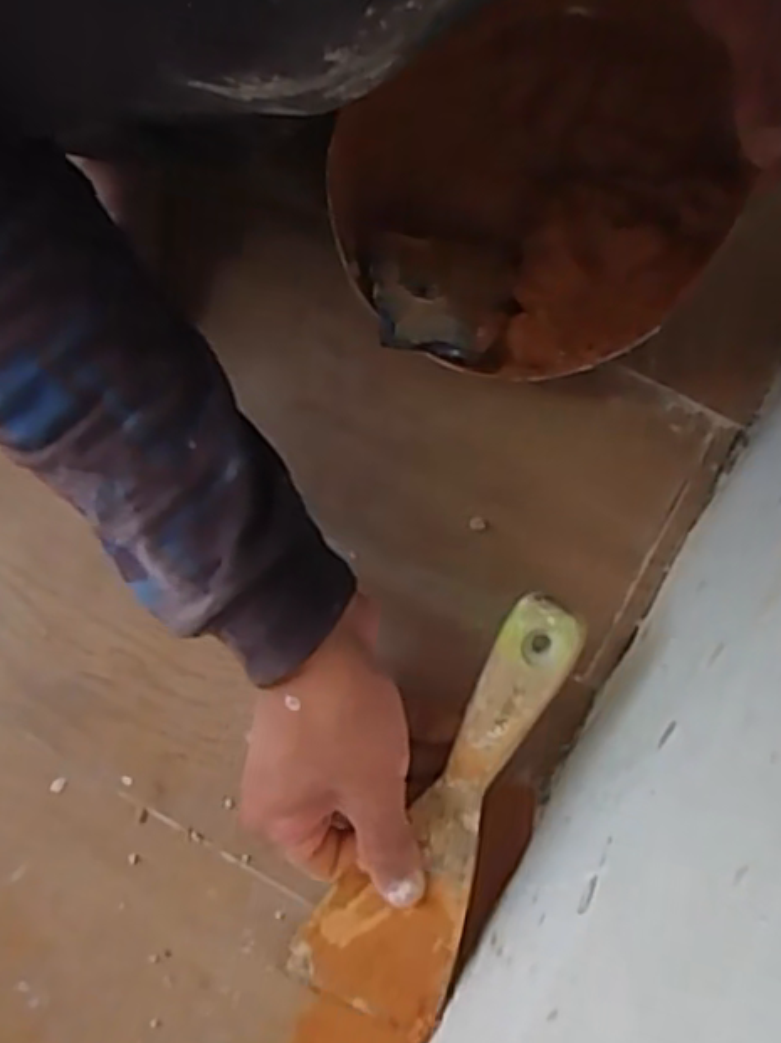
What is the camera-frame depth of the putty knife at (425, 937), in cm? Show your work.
Edges: (556, 604), (353, 1010)
True size parallel to the image plane ~ 18.9 cm
Size in pixels = sqrt((556 - 353)**2 + (1010 - 604)**2) = 454 px
Focal length ~ 980 px
Depth = focal length * true size / size in pixels = 980 * 18.9 / 454 = 40.8 cm
